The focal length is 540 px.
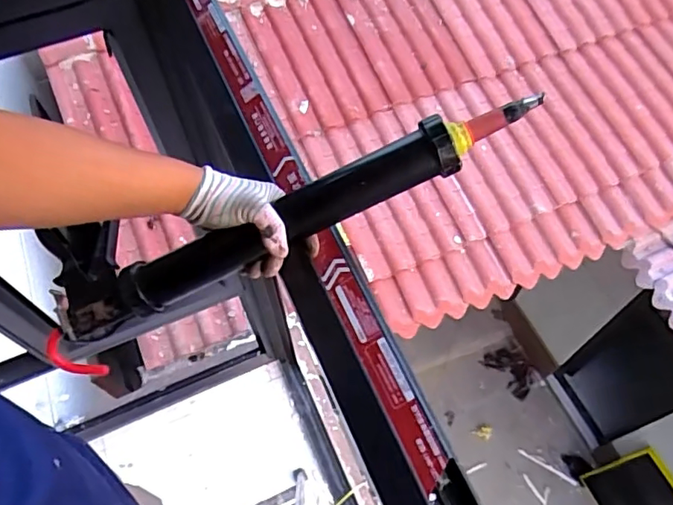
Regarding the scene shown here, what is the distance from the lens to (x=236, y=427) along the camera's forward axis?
2.54 m

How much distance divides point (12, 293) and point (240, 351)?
4.373 ft

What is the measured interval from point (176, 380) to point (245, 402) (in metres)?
0.35

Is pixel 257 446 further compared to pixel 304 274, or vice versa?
pixel 257 446

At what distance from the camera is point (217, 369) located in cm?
261.8

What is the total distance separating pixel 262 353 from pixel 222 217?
6.972 feet

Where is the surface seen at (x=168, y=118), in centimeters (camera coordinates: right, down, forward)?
(-35.5, -28.3, 115.2)

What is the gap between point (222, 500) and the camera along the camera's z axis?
2.37 meters

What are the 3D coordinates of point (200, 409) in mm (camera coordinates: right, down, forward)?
(-642, 741, 2574)

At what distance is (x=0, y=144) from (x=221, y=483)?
2.32 meters

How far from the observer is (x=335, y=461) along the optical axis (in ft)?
7.97

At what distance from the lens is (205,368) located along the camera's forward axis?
2647 millimetres

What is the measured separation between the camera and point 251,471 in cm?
244.2

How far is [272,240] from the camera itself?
0.55m

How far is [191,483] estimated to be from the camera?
2412 millimetres

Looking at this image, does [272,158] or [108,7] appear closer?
[272,158]

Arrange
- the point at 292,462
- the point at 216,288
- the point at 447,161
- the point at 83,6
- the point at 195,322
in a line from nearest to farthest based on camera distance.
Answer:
the point at 447,161
the point at 83,6
the point at 216,288
the point at 292,462
the point at 195,322

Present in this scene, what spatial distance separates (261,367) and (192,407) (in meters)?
0.37

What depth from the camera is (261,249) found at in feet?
1.90

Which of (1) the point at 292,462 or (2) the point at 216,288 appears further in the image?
(1) the point at 292,462

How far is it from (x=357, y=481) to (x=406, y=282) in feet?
3.49

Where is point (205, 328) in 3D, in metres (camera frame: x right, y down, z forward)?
(-0.679, 0.391, 2.815)

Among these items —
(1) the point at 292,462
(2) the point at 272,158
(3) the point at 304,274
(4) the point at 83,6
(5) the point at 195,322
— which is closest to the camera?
(3) the point at 304,274
